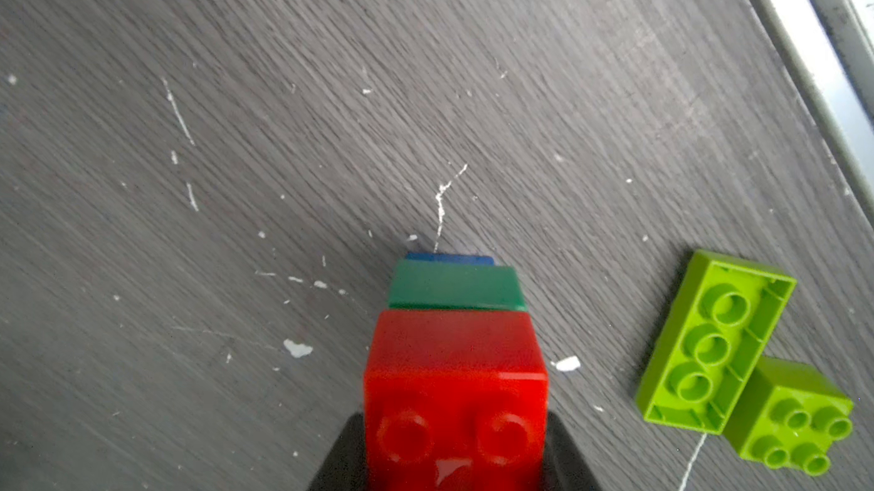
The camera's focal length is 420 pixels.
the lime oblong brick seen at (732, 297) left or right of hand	right
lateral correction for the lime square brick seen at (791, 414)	right
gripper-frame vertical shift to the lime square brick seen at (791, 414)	down: 4.1 centimetres
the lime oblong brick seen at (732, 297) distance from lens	15.2 centimetres
